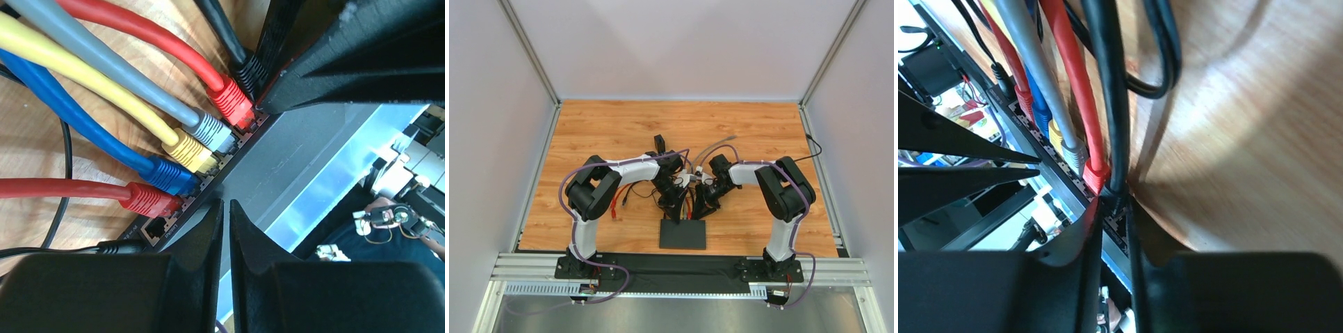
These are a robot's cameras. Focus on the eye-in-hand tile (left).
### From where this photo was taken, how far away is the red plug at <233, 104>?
About 12 centimetres.

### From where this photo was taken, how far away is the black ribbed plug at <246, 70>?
About 11 centimetres.

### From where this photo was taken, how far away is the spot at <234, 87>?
About 11 centimetres.

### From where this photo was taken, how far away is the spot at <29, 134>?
About 8 centimetres.

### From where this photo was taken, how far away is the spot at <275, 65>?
About 10 centimetres.

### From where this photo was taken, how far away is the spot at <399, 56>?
About 8 centimetres.

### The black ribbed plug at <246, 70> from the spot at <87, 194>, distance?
About 8 centimetres.

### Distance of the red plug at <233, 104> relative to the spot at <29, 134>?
About 7 centimetres.

